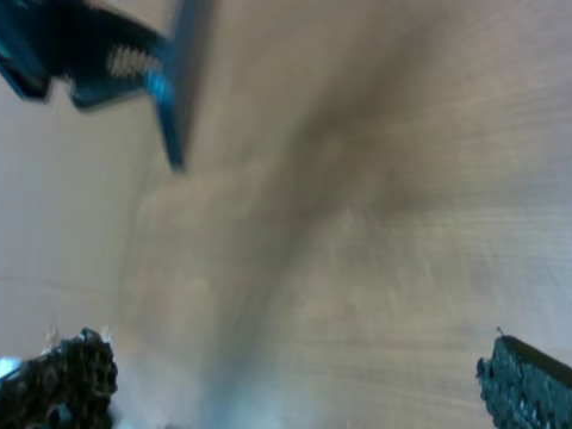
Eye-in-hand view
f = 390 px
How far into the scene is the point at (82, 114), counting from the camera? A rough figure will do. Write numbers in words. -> eighty-nine centimetres
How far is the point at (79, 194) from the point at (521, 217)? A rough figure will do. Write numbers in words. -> eighty-nine centimetres
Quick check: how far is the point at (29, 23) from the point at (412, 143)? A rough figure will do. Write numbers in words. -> twenty-five centimetres
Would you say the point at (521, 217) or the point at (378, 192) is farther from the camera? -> the point at (378, 192)
